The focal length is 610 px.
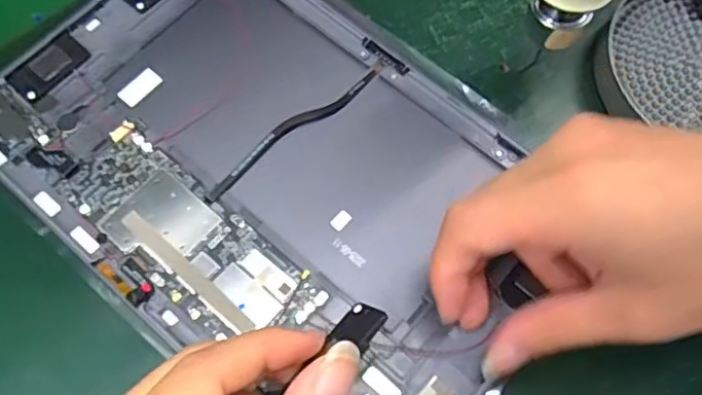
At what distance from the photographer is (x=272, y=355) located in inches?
7.00

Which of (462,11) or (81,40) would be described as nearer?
(81,40)

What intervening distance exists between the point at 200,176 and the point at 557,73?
19.5 cm

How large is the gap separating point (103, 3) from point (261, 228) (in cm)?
14.4

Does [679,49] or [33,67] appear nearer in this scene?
[33,67]

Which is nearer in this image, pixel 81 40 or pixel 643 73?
pixel 81 40

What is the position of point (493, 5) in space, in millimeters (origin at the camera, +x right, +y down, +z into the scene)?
(77, -104, 345)

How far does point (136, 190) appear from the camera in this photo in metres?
0.263

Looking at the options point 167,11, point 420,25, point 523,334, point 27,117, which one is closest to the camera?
point 523,334

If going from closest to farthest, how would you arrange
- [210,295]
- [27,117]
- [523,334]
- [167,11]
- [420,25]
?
[523,334]
[210,295]
[27,117]
[167,11]
[420,25]

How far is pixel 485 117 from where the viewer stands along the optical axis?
28.4 centimetres

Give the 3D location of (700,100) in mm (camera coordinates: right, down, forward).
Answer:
(173, -48, 317)

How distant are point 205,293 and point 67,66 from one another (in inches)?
5.23

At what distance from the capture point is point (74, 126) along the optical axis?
273 millimetres

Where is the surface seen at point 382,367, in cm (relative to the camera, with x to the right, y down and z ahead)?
(1.2, 6.8, 24.0)

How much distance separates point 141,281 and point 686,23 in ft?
0.996

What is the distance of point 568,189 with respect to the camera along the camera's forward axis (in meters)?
0.186

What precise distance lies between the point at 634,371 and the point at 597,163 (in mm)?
128

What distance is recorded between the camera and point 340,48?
29.9 cm

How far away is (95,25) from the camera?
297mm

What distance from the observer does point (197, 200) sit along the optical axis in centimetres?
26.2

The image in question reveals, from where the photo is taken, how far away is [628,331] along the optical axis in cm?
19.7

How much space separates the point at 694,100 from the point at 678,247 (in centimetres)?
16.7
